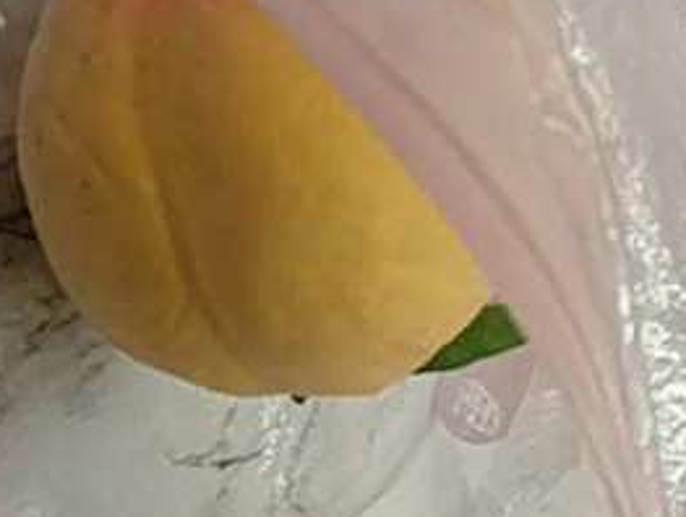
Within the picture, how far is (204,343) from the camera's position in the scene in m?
0.11

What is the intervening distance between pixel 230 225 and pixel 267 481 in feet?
0.34

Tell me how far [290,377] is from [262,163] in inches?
1.19

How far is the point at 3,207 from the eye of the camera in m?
0.14

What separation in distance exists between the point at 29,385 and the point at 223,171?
66 mm

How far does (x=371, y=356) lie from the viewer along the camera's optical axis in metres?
0.11

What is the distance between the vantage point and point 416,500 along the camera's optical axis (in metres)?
0.24

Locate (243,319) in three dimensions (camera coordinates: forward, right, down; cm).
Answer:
(10.5, -1.2, 0.7)

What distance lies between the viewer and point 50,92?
10.3 centimetres

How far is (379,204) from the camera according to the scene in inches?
3.90

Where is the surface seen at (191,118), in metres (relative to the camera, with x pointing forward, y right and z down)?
(0.096, -0.017, -0.016)

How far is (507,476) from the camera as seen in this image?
0.28m

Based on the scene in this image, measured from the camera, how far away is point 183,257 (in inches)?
4.02

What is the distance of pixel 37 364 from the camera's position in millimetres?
141

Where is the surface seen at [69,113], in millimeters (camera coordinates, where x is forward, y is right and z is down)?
(101, -33, -17)
